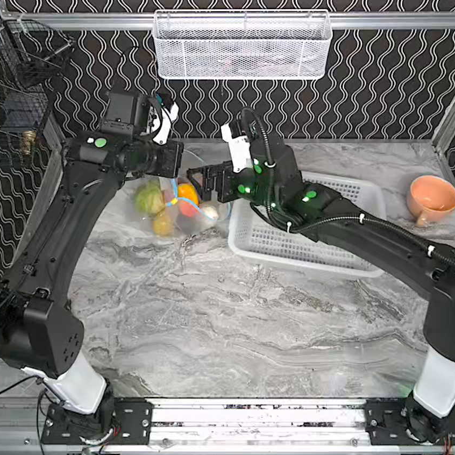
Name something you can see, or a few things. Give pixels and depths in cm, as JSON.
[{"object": "yellow potato", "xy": [164, 224], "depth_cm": 96.4}, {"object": "green cabbage", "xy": [150, 197], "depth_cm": 100.2}, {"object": "orange ceramic cup", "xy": [429, 198], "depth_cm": 106.5}, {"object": "brass fitting in basket", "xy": [28, 136], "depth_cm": 82.9}]
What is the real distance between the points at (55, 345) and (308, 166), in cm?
87.0
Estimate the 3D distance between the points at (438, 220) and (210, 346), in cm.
66.0
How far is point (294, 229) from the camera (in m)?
0.60
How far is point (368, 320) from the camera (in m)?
0.89
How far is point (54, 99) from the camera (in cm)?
114.3
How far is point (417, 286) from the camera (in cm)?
49.9
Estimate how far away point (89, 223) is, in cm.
51.5
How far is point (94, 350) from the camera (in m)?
0.85
